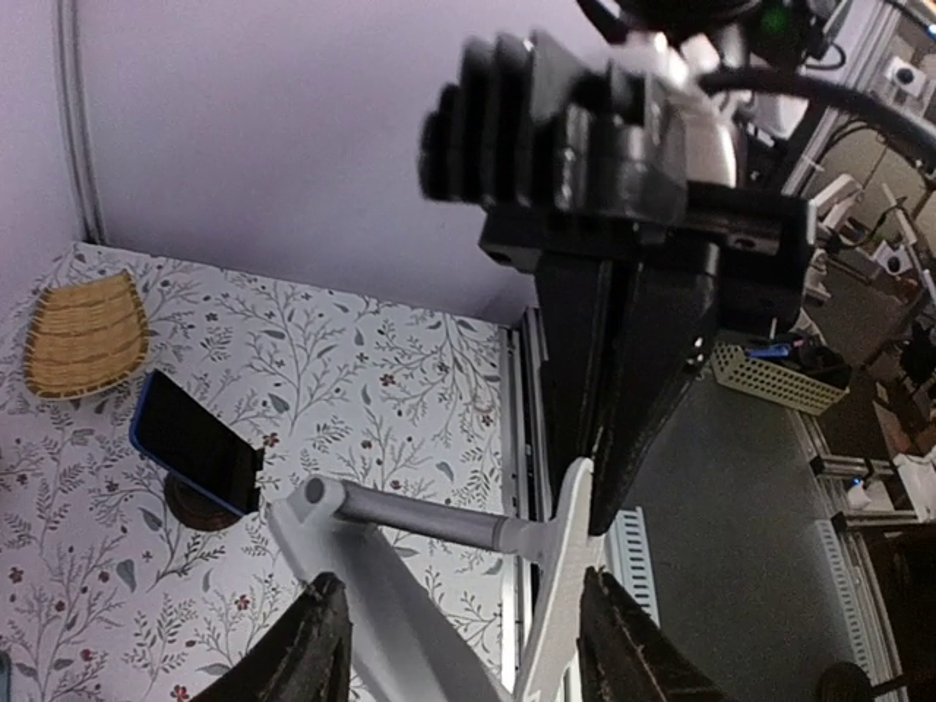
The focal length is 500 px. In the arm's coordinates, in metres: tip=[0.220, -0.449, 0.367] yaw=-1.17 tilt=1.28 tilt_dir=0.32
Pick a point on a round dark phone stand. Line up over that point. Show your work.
Round dark phone stand: at (199, 512)
Spot straight below the gripper: (413, 655)
Gap right in the image ≈ -0.172 m
Gap up in the image ≈ 0.159 m
Image right, in the arm's axes = (cos(yaw), sin(yaw)) = (cos(-1.17), sin(-1.17)) = (0.390, -0.921)
Image up, in the arm's axes = (-sin(yaw), cos(yaw)) = (0.921, 0.390)
Move = gap right × image right + gap up × image up = -0.172 × (0.390, -0.921) + 0.159 × (0.921, 0.390) = (0.079, 0.220) m
Target = tip + move = (0.220, -0.449) + (0.079, 0.220) = (0.299, -0.229) m
Length of the move = √(0.079² + 0.220²) = 0.234 m
Already lined up (within 0.02 m)? 0.234 ≥ 0.02, so no
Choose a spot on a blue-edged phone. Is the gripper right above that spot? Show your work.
Blue-edged phone: at (173, 432)
Spot straight below the gripper: (413, 655)
Gap right in the image ≈ -0.177 m
Gap up in the image ≈ 0.170 m
Image right, in the arm's axes = (cos(yaw), sin(yaw)) = (cos(-1.17), sin(-1.17)) = (0.390, -0.921)
Image up, in the arm's axes = (-sin(yaw), cos(yaw)) = (0.921, 0.390)
Move = gap right × image right + gap up × image up = -0.177 × (0.390, -0.921) + 0.170 × (0.921, 0.390) = (0.088, 0.229) m
Target = tip + move = (0.220, -0.449) + (0.088, 0.229) = (0.308, -0.220) m
Length of the move = √(0.088² + 0.229²) = 0.245 m
Lined up (within 0.02 m)? 0.245 ≥ 0.02, so no
